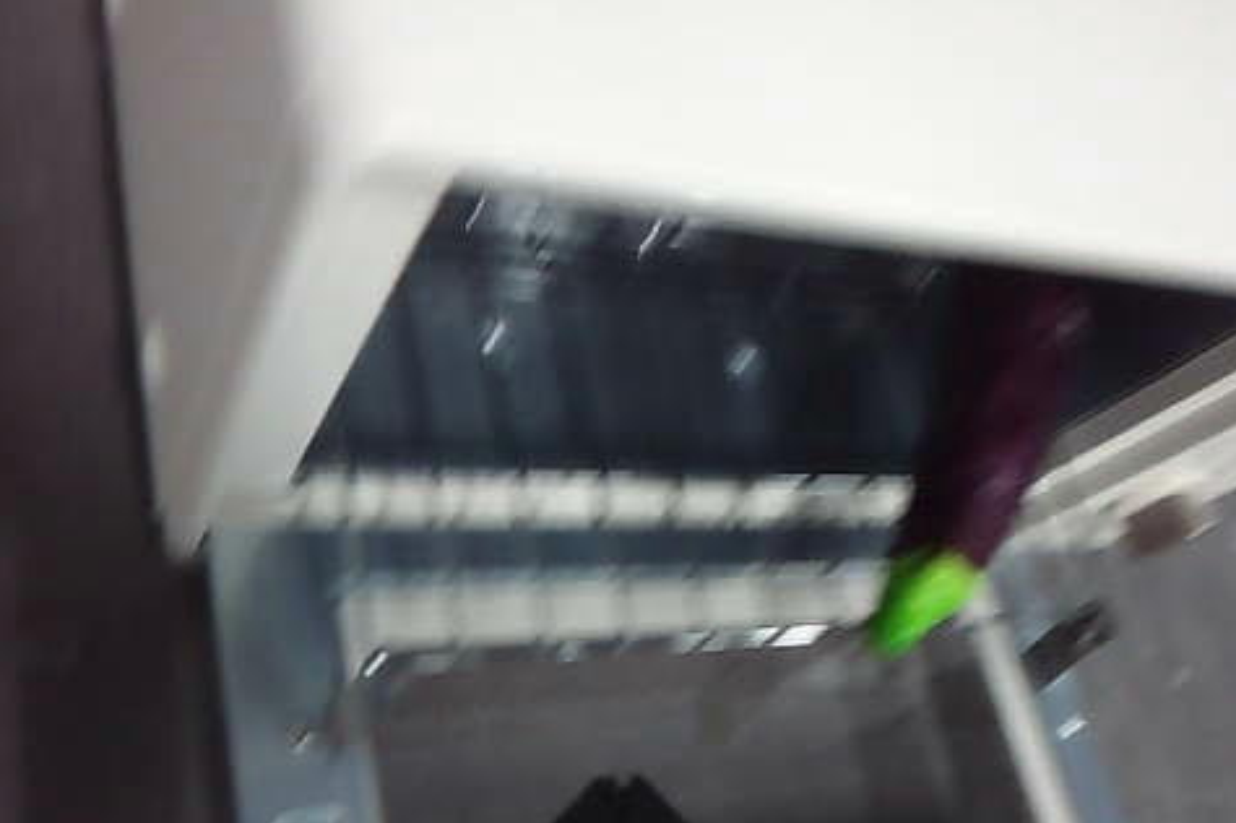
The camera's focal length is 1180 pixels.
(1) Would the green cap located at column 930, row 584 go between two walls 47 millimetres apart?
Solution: Yes.
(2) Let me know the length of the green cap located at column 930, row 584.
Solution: Approximately 34 millimetres.
